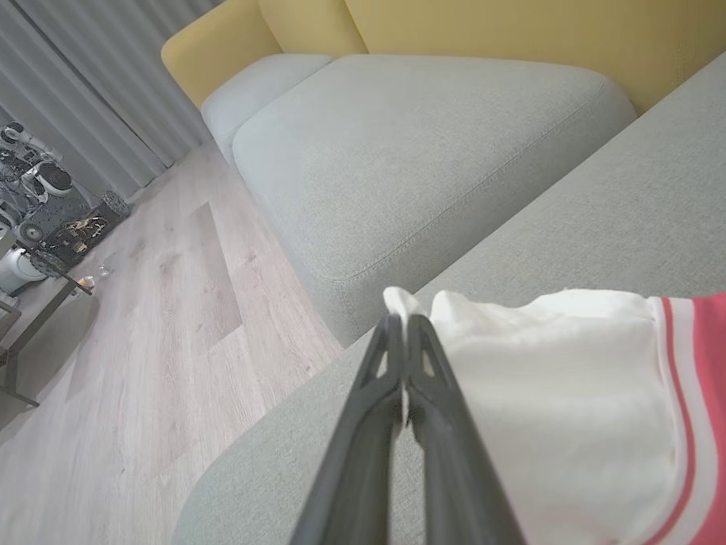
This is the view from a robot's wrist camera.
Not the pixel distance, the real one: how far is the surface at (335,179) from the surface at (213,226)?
I get 1.356 metres.
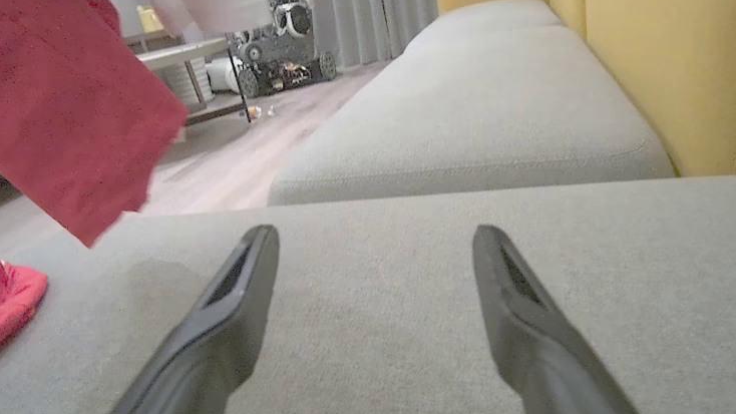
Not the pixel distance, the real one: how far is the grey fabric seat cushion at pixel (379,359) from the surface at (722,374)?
I get 0.164 metres.
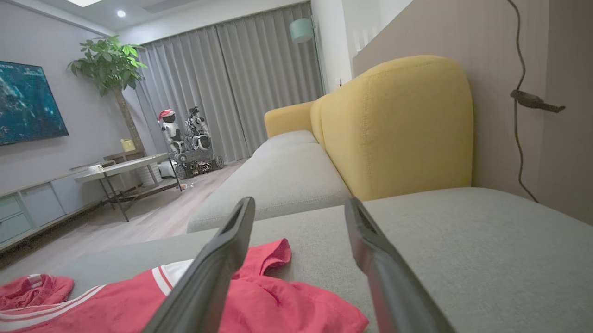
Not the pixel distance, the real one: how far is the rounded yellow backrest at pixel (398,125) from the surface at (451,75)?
I get 0.174 metres.
